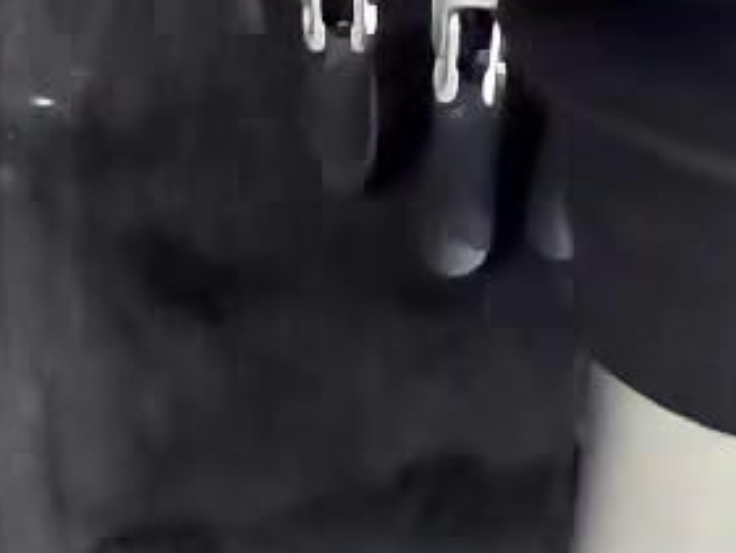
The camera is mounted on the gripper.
Of pixel (700, 535) and pixel (478, 203), the one with the larger depth is pixel (478, 203).
For pixel (734, 373) versus pixel (496, 279), closer to the camera is pixel (734, 373).
Between pixel (423, 362) and pixel (475, 98), the distance is 6.8 cm.
